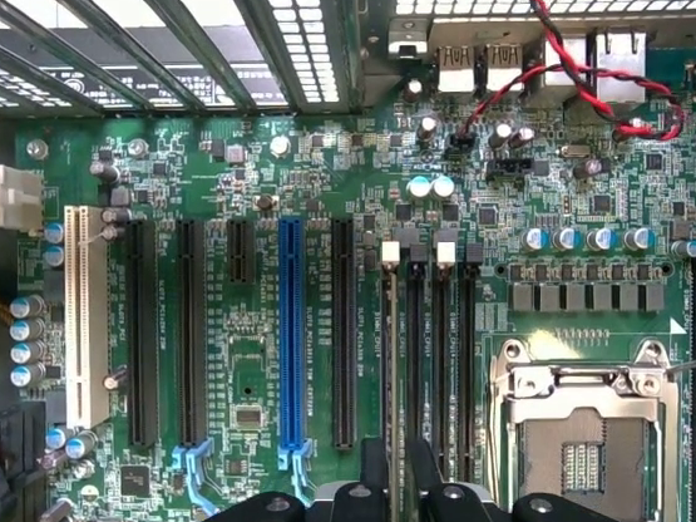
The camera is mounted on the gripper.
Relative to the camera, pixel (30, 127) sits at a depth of 21 cm.
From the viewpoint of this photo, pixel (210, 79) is 20 cm away.
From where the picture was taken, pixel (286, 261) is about 19 cm away.
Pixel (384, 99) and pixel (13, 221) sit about 15 cm from each other.
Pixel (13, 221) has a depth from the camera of 19 cm.
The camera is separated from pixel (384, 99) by 20 cm.
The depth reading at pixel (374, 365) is 20 cm.
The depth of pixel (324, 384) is 20 cm.
